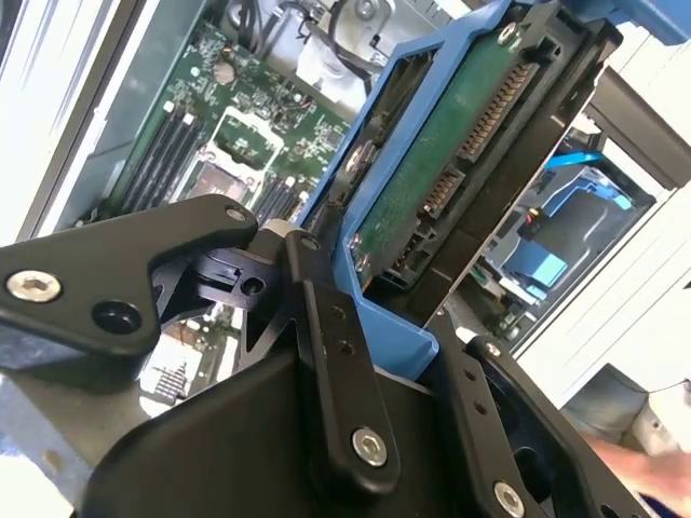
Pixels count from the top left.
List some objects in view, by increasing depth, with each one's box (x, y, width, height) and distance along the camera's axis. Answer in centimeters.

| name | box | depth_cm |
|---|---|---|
| green circuit board | [353, 32, 167, 253] | 12.1 |
| green circuit board | [109, 23, 240, 184] | 45.0 |

